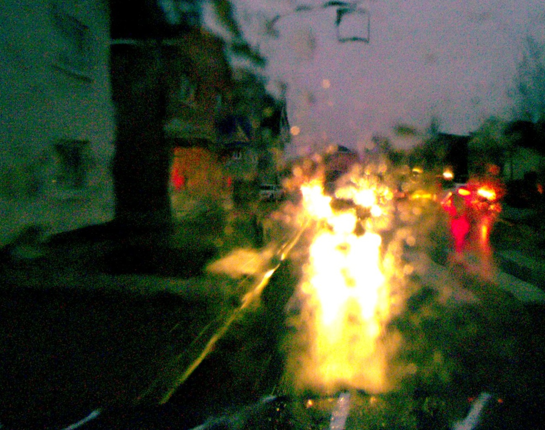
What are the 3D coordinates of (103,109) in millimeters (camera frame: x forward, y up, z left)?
(11320, 2704, 4103)

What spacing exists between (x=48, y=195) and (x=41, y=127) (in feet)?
4.34

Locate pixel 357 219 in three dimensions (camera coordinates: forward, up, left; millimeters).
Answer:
(15278, -156, -3327)

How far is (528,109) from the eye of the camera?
1166 centimetres

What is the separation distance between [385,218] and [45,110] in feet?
44.4

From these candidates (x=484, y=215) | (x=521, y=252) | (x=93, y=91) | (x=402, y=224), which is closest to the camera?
(x=521, y=252)

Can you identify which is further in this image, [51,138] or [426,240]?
[426,240]

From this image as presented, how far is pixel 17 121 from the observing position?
8.28 meters

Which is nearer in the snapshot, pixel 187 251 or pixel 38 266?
pixel 38 266

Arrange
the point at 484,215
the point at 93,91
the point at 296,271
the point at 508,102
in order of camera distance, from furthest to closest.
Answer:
the point at 484,215, the point at 508,102, the point at 93,91, the point at 296,271

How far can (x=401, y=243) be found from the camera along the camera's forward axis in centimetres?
1098

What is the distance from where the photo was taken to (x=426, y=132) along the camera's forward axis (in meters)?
25.8

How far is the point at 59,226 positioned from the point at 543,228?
1306 centimetres

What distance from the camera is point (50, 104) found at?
923 centimetres

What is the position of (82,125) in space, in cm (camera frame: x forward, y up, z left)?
(1042, 210, 420)

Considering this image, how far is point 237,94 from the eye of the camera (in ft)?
80.1

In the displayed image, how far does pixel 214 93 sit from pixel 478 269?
16362 mm

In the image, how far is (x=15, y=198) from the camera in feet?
27.3

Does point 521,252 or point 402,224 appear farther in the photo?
point 402,224

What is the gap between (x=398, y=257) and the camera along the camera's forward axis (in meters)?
8.98

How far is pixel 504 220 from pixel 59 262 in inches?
606

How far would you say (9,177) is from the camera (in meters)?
8.13

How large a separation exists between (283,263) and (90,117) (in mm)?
5900
